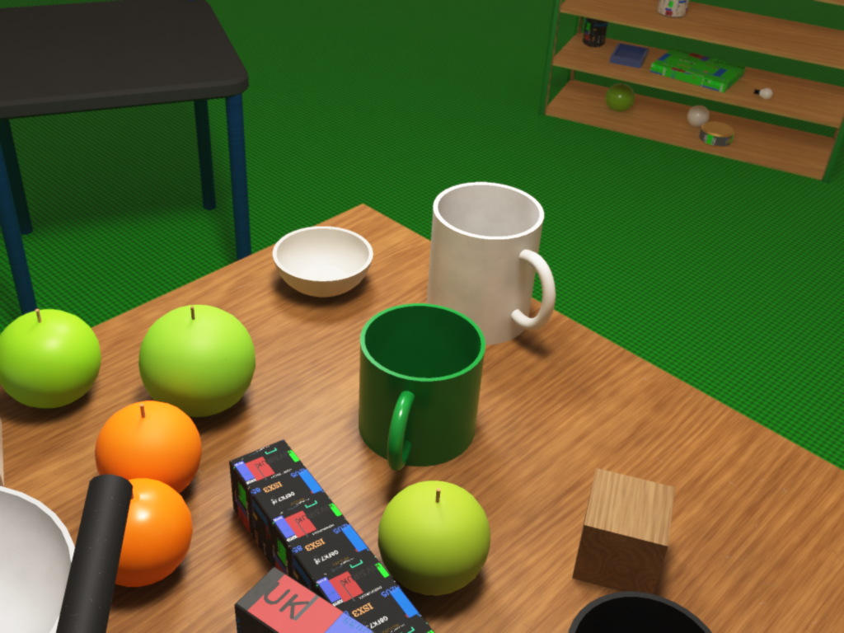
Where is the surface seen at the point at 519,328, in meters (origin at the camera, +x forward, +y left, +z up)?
(0.802, -0.081, -0.010)

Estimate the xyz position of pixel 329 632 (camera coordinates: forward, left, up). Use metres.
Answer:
(0.464, 0.044, -0.151)

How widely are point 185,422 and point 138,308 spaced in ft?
0.695

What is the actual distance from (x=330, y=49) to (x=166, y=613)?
251.9 cm

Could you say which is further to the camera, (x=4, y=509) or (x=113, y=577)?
(x=4, y=509)

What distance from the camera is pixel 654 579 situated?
58.8 centimetres

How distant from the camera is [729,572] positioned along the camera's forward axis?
619 millimetres

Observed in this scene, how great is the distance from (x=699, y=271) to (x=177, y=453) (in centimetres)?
161.0

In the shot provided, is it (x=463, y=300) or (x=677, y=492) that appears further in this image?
(x=463, y=300)

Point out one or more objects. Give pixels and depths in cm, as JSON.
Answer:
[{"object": "mug", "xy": [488, 263], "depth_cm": 74.5}, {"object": "cube", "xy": [624, 532], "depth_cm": 57.5}]

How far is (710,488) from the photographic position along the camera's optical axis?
0.677 meters

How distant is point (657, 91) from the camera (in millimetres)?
2780

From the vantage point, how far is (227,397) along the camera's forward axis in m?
0.679

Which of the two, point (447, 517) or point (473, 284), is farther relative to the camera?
point (473, 284)

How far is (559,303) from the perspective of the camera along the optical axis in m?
1.912

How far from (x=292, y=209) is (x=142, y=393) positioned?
1.452m

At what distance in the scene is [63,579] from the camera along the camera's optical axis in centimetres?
55.4

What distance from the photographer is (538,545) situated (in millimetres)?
628
